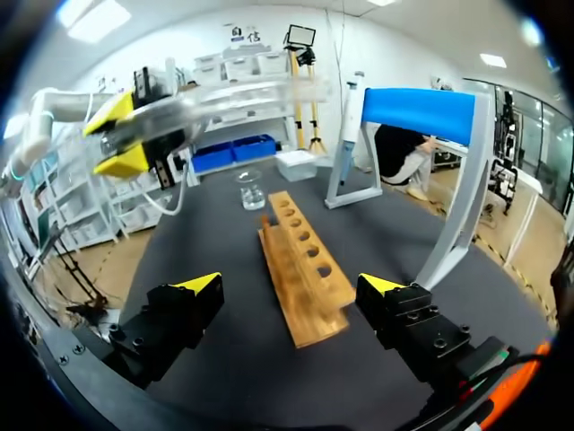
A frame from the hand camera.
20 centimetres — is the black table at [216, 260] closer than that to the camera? no
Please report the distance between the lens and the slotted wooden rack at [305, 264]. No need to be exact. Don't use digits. nineteen centimetres
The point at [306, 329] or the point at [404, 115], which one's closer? the point at [306, 329]
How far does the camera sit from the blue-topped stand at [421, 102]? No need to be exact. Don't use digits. eighteen centimetres
